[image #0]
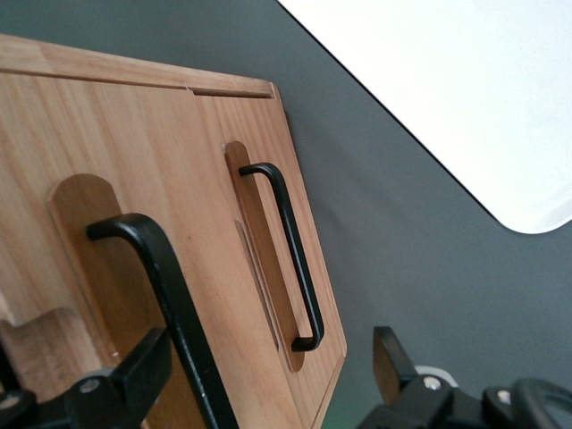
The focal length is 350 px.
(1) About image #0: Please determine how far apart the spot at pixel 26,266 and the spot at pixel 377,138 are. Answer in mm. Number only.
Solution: 316
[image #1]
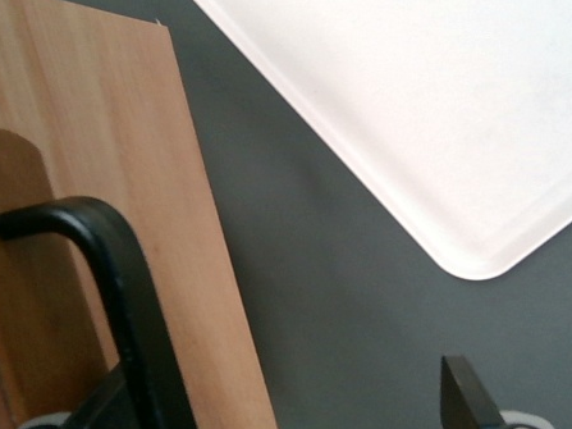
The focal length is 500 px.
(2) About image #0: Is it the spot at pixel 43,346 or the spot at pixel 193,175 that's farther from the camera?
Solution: spot at pixel 193,175
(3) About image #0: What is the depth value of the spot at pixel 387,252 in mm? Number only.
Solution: 390
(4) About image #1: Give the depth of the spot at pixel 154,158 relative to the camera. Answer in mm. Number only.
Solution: 226
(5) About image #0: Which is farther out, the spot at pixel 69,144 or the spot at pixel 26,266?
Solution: spot at pixel 69,144
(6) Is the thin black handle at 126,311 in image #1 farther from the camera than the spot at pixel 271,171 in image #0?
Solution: Nope.
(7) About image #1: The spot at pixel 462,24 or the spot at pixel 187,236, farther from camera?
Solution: spot at pixel 462,24
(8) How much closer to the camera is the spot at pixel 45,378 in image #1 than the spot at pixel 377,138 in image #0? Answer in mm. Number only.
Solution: 218
